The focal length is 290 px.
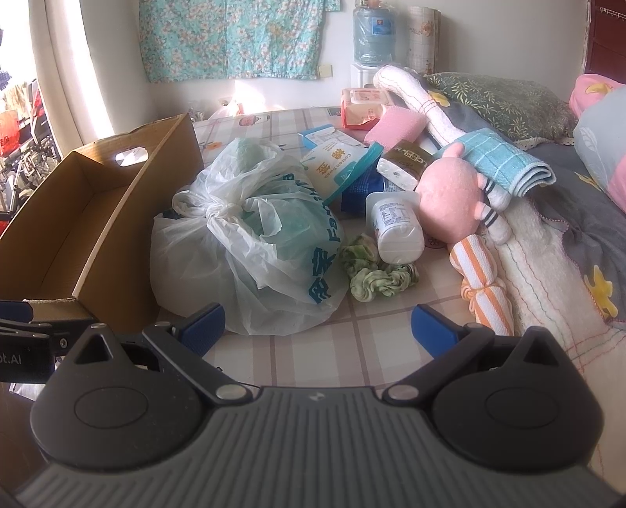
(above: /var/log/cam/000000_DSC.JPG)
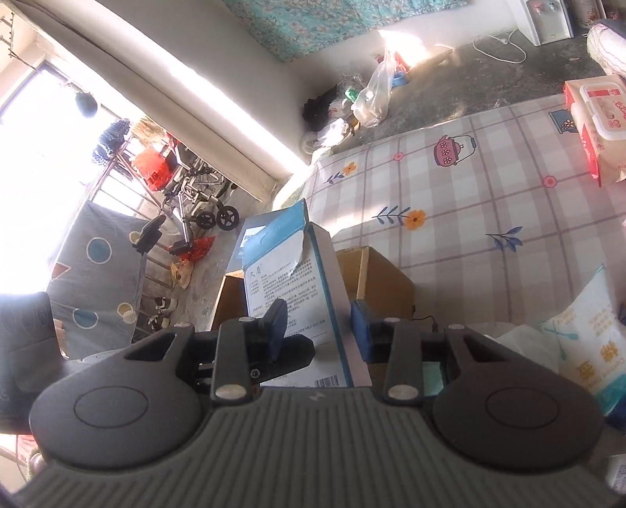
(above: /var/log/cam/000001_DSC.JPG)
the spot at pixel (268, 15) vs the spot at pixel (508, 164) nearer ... The spot at pixel (508, 164).
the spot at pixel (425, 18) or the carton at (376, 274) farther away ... The spot at pixel (425, 18).
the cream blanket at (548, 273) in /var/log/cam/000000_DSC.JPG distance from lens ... 0.228 metres.
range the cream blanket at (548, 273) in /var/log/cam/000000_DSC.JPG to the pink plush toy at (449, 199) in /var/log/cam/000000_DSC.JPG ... 0.137 metres.
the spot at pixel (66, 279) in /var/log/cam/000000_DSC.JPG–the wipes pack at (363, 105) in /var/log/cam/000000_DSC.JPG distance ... 0.628 metres.
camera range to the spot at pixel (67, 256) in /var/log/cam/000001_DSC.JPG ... 1.677 metres.
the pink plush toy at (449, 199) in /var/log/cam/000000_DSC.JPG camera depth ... 0.290 metres.
